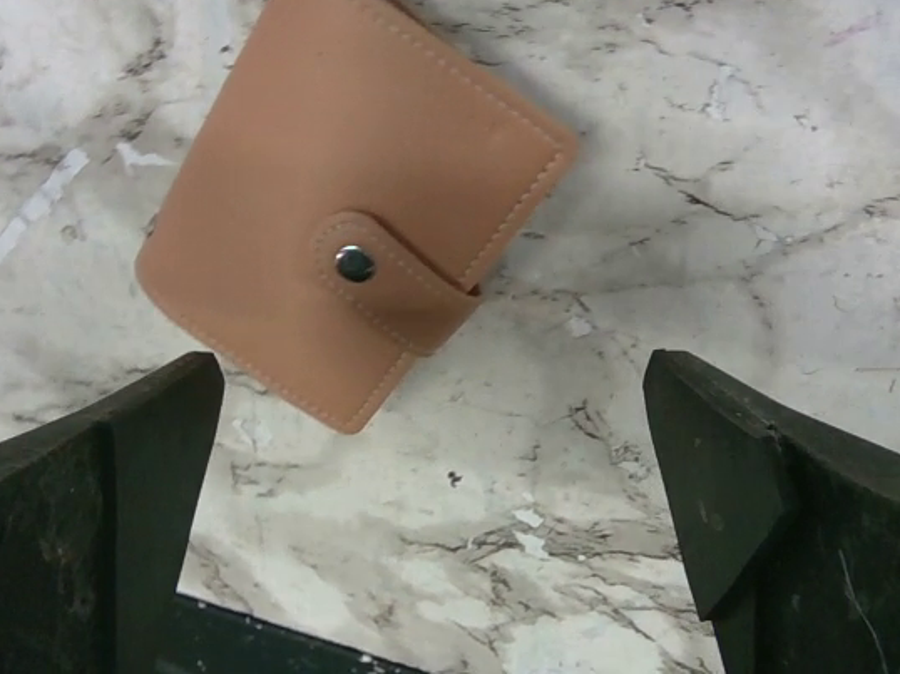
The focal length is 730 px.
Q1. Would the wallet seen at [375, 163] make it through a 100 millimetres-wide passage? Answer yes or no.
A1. Yes

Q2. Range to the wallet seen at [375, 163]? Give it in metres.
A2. The wallet seen at [375, 163] sits about 0.162 metres away.

